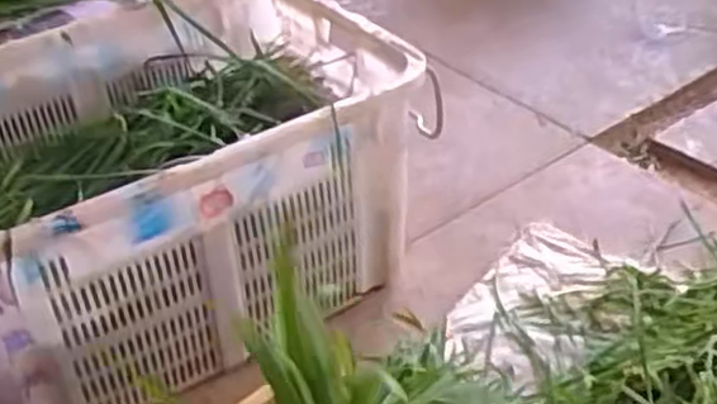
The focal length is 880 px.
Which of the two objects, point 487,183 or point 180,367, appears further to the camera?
point 487,183

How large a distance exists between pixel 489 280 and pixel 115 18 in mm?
698

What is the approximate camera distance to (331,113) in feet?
3.398

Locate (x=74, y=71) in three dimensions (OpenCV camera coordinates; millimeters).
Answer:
(-419, -192, 1288)

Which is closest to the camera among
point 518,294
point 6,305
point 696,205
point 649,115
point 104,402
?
point 6,305

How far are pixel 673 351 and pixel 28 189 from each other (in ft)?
2.709

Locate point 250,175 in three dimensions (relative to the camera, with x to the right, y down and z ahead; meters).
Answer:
(-0.126, -0.031, 1.020)

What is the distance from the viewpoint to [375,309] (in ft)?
4.386

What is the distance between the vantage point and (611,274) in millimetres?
1328

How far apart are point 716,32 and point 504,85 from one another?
52.5 centimetres

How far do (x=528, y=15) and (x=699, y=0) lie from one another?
0.415 metres

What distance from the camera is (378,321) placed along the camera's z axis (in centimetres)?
132.1

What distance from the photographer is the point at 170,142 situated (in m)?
1.146

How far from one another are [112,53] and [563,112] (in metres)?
0.877

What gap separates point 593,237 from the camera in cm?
139.3

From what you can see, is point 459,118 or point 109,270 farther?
point 459,118

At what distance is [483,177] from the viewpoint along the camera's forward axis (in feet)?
5.032

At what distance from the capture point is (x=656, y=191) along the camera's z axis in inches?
58.97

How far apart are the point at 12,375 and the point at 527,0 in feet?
5.264

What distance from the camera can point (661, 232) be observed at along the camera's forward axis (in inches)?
55.14

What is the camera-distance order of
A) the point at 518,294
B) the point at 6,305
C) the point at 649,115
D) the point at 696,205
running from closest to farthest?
the point at 6,305, the point at 518,294, the point at 696,205, the point at 649,115

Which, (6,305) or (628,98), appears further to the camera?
(628,98)

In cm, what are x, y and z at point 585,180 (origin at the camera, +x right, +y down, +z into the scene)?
(39.4, -3.8, 152.3)
